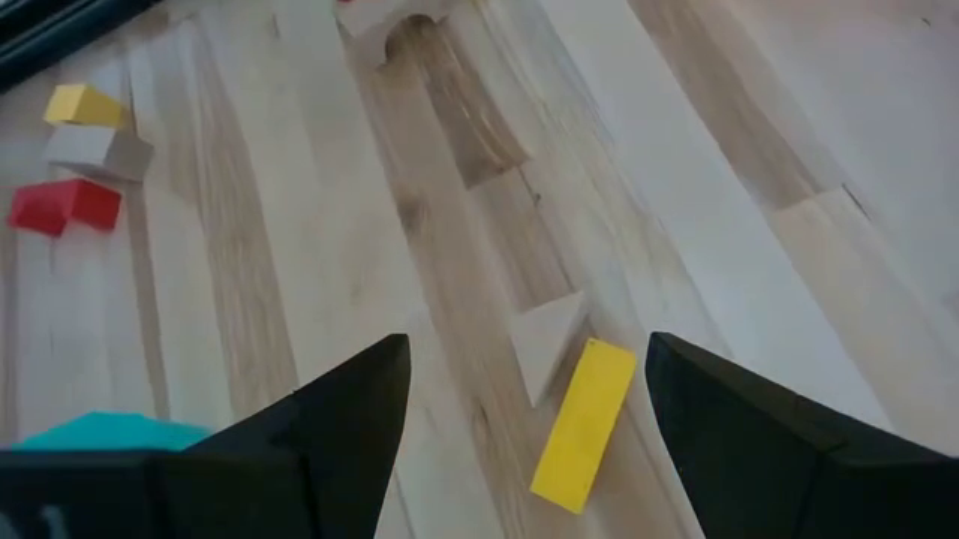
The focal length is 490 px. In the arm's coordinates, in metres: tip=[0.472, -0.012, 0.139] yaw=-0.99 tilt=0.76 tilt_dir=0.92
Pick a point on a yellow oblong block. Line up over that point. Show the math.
Yellow oblong block: at (583, 424)
Where the gripper would land: (590, 403)
Offset right in the image ≈ -0.004 m
Offset up in the image ≈ -0.009 m
Image right, in the arm's axes = (cos(yaw), sin(yaw)) = (cos(-0.99), sin(-0.99)) = (0.549, -0.836)
Image up, in the arm's axes = (-sin(yaw), cos(yaw)) = (0.836, 0.549)
Move = offset right × image right + offset up × image up = -0.004 × (0.549, -0.836) + (-0.009) × (0.836, 0.549) = (-0.010, -0.002) m
Target = tip + move = (0.472, -0.012) + (-0.010, -0.002) = (0.462, -0.014) m
Distance to move = √((-0.010)² + (-0.002)²) = 0.010 m
Lined up before the move (within 0.02 m)? 0.010 < 0.02, so yes
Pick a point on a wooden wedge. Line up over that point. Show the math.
Wooden wedge: at (546, 343)
Where the gripper would land: (590, 403)
Offset right in the image ≈ -0.017 m
Offset up in the image ≈ 0.025 m
Image right, in the arm's axes = (cos(yaw), sin(yaw)) = (cos(-0.99), sin(-0.99)) = (0.549, -0.836)
Image up, in the arm's axes = (-sin(yaw), cos(yaw)) = (0.836, 0.549)
Move = offset right × image right + offset up × image up = -0.017 × (0.549, -0.836) + 0.025 × (0.836, 0.549) = (0.012, 0.028) m
Target = tip + move = (0.472, -0.012) + (0.012, 0.028) = (0.484, 0.016) m
Distance to move = √(0.012² + 0.028²) = 0.030 m
Lined up before the move (within 0.02 m)? 0.030 ≥ 0.02, so no
